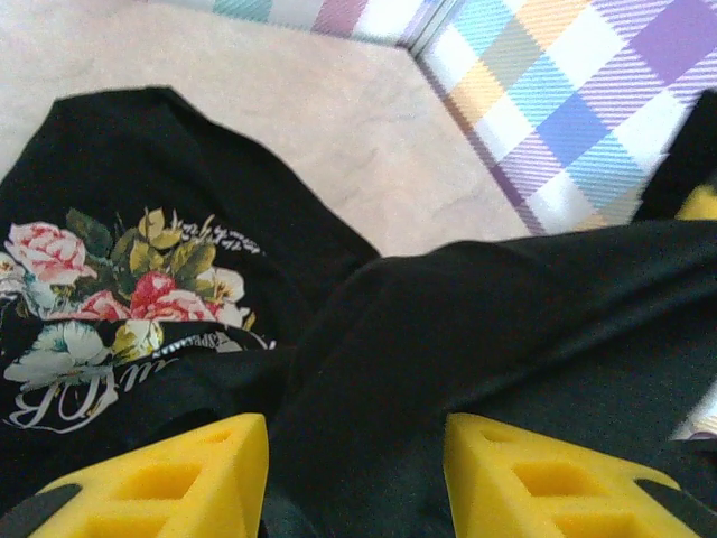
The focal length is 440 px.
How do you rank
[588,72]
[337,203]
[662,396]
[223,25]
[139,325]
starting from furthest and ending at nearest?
[588,72] > [223,25] > [337,203] > [139,325] > [662,396]

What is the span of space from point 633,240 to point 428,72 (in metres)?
0.882

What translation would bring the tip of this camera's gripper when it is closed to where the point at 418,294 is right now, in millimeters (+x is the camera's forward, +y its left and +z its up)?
(11, -15, 30)

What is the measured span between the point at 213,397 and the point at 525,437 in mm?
267

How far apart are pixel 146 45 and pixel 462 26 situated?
0.580 metres

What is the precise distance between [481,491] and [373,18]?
33.46 inches

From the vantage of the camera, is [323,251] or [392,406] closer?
[392,406]

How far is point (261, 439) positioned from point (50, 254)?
0.300m

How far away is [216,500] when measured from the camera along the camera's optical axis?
0.062 meters

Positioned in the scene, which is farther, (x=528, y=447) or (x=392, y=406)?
(x=392, y=406)

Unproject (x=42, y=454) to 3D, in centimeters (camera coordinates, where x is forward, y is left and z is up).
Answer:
(25.7, 18.3, -10.9)

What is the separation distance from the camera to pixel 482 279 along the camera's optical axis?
100 millimetres

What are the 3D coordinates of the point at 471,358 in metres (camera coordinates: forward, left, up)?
(0.093, -0.025, -0.019)

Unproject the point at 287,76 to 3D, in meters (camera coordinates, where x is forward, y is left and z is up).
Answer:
(0.602, 0.089, 0.266)

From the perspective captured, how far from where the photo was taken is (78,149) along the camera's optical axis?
1.203ft

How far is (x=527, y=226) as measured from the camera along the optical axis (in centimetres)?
80.6

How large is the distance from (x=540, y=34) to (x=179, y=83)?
584mm

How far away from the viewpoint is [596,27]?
662 mm

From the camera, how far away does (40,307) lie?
0.933 ft

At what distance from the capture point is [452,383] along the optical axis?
0.304 feet

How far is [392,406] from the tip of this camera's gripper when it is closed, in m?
0.011

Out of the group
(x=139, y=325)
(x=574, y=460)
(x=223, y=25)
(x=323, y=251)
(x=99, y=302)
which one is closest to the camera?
(x=574, y=460)

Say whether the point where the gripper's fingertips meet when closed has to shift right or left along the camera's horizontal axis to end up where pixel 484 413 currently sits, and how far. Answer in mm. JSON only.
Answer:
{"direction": "right", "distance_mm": 28}

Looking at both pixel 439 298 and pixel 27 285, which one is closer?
pixel 439 298

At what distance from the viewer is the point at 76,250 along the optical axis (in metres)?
0.327

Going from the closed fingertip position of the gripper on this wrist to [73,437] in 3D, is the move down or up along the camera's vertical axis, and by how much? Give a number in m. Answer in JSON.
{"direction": "down", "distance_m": 0.068}

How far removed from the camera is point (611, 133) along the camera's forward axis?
677 mm
